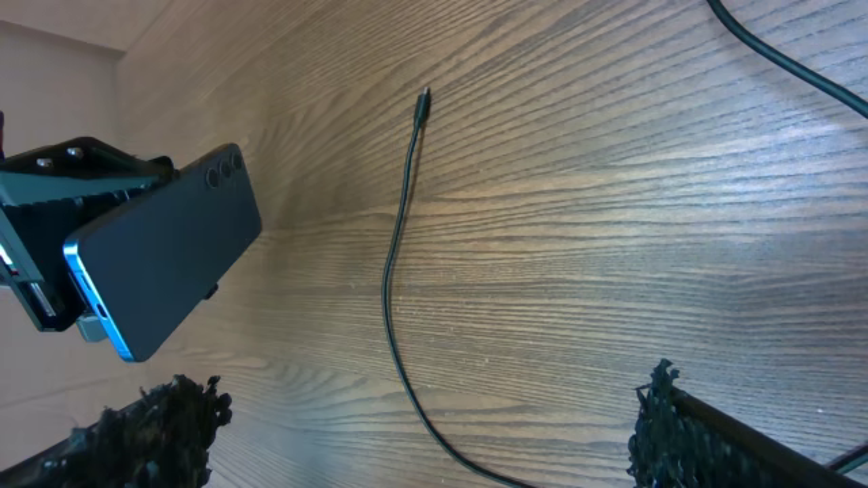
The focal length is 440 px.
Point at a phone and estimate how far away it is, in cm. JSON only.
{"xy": [152, 255], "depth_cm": 23.6}
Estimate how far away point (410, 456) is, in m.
0.403
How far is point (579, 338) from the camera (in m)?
0.296
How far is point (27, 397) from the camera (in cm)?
71.3
